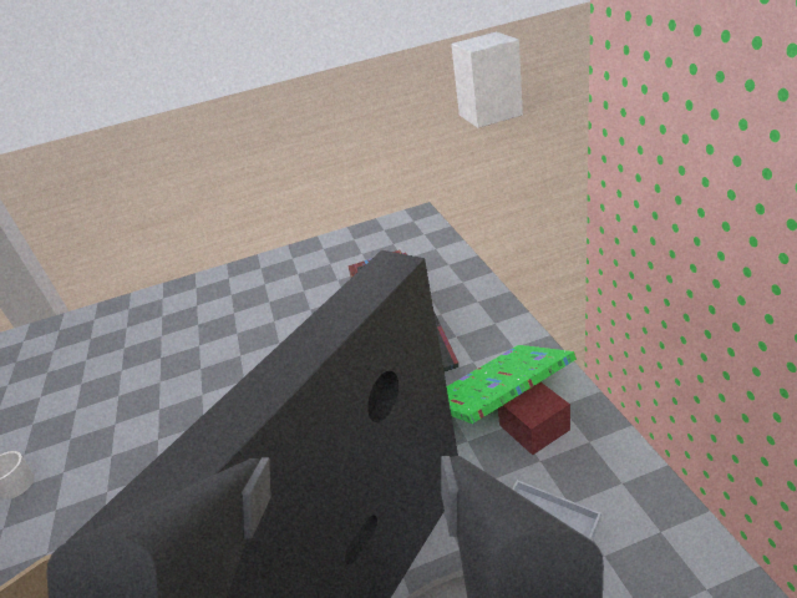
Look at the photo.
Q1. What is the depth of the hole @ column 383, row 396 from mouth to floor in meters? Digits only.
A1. 0.011

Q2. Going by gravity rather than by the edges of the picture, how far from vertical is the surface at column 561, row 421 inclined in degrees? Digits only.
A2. 0

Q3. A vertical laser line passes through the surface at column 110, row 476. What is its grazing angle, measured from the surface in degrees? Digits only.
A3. 90

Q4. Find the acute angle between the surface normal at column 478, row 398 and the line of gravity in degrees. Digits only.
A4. 28

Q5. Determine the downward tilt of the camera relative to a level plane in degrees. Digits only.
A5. 35

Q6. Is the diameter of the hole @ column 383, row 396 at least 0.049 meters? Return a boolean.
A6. False

